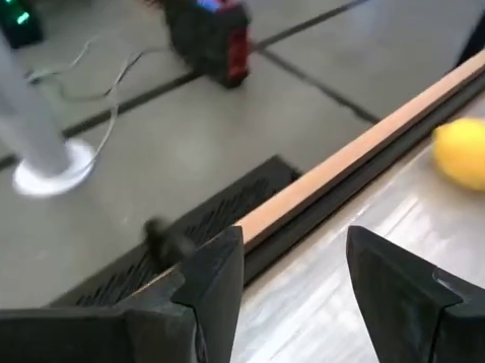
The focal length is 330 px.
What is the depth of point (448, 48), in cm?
213.3
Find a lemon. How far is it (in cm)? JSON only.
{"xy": [475, 150], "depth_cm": 26.3}
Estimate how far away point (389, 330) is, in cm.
7.7
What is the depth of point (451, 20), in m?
2.39
